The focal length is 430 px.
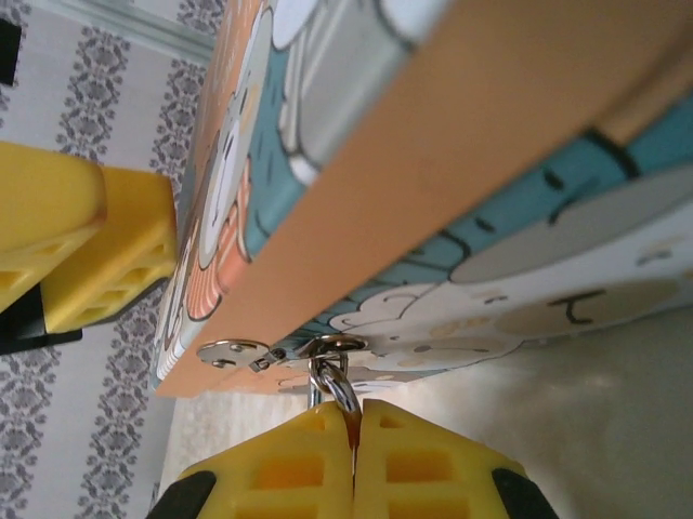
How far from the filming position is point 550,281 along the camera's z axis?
0.061 m

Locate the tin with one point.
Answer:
[487, 119]

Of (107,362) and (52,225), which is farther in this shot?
(107,362)

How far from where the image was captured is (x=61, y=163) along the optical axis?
89 millimetres

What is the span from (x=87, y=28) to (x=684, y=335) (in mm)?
851

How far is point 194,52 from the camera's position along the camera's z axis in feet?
2.381

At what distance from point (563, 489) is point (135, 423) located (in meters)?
0.732

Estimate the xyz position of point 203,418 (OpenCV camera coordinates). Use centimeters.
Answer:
(-14.4, 15.5, 42.4)

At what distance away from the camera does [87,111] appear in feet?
2.182

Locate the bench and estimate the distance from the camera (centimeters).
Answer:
(605, 411), 8.0 centimeters

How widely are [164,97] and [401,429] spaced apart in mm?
780

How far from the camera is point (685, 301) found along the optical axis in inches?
2.74

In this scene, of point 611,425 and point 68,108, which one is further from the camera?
point 68,108

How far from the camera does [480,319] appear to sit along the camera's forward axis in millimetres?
78

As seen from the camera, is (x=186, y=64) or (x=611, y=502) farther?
(x=186, y=64)

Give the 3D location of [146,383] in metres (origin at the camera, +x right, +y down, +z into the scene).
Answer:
(-0.323, 0.193, 0.683)

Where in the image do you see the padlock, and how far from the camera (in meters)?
(331, 378), 0.091 meters

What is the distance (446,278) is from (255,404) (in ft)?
0.807

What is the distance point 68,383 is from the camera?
63.8cm

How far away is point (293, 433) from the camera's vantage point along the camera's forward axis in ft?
0.249
